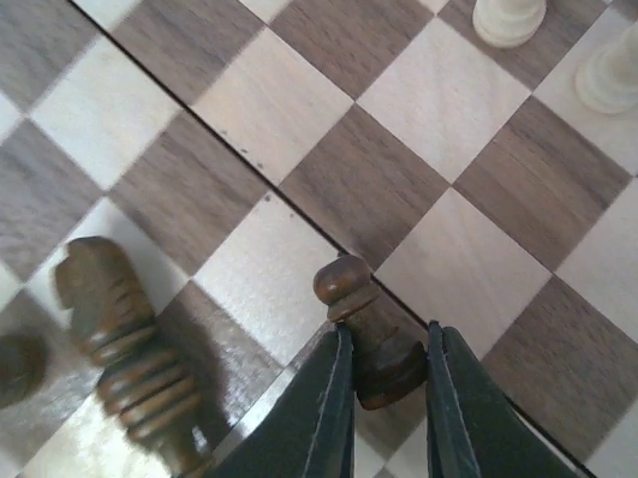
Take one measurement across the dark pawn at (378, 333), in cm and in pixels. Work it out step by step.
Real size ≈ 2.9 cm
Endpoints: (346, 254), (404, 397)
Size in pixels = √((404 - 346)² + (397 - 254)²) = 154 px
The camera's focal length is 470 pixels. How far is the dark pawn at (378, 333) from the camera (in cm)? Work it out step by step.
Distance = focal length · real size / size in pixels = 470 · 2.9 / 154 = 8.9 cm
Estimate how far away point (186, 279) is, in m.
0.111
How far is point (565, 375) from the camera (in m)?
0.103
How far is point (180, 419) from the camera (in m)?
0.096
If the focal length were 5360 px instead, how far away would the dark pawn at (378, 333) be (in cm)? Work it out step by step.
Distance = focal length · real size / size in pixels = 5360 · 2.9 / 154 = 100.9 cm
